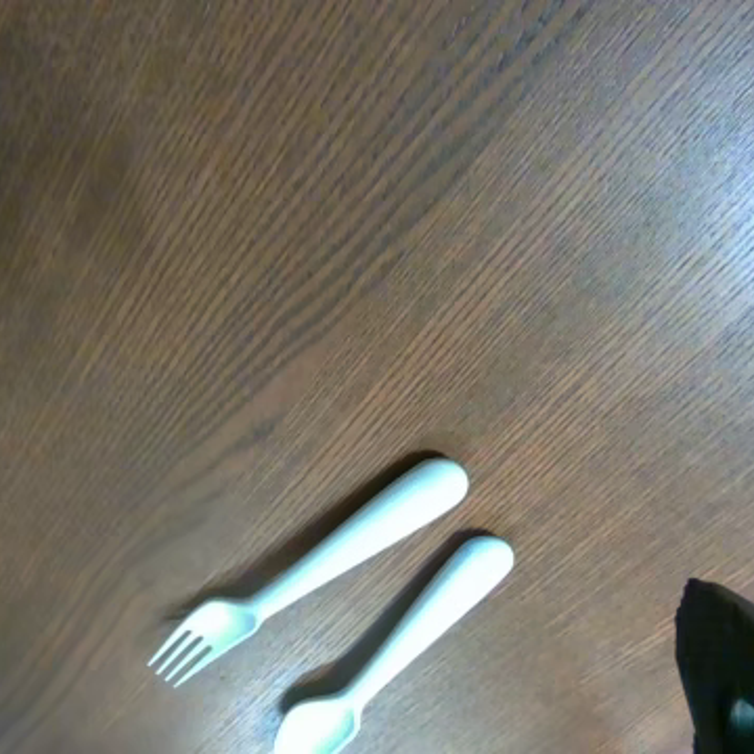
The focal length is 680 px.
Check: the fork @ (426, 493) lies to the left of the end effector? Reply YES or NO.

NO.

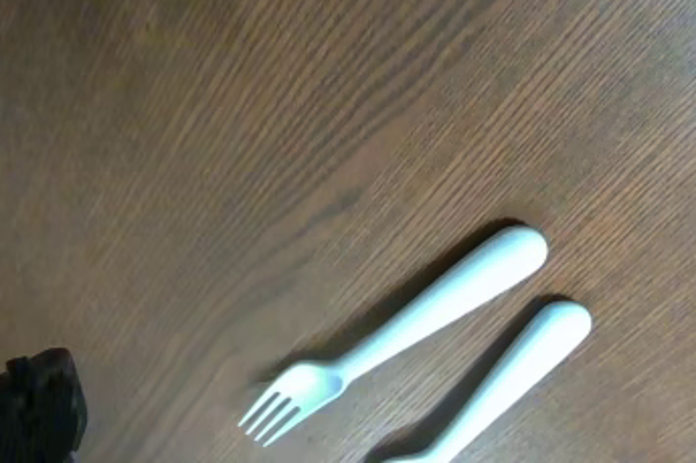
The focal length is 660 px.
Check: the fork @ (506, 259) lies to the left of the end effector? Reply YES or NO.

NO.

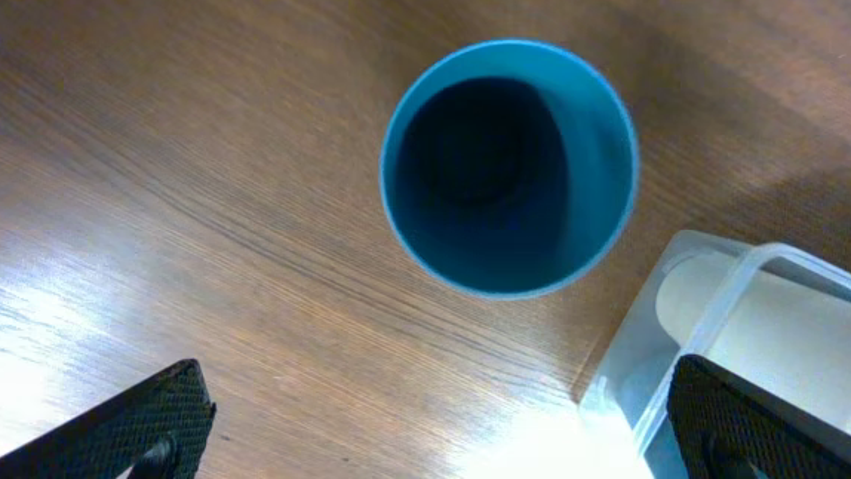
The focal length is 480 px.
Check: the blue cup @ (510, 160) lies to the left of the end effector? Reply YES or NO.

NO.

